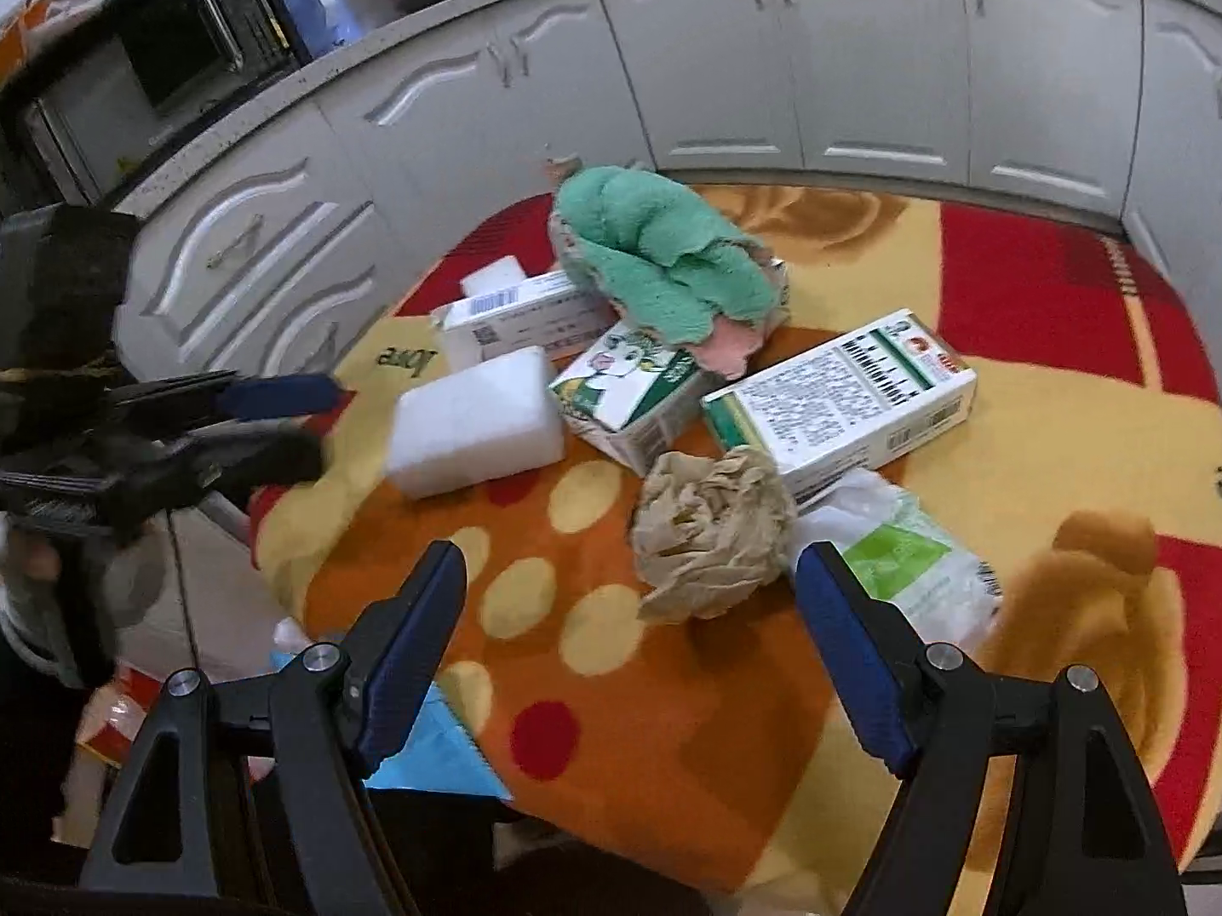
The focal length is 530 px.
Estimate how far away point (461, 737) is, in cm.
16.7
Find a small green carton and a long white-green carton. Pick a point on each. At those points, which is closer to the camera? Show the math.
Small green carton: at (628, 397), depth: about 20.9 cm
Long white-green carton: at (849, 397), depth: about 18.6 cm
Depths: 18.6 < 20.9
Answer: long white-green carton
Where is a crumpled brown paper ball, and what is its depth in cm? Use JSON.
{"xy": [713, 534], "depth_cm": 14.7}
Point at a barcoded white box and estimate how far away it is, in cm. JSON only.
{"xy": [517, 321], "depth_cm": 27.4}
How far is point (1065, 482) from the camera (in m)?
0.156
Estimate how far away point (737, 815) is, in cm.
12.7
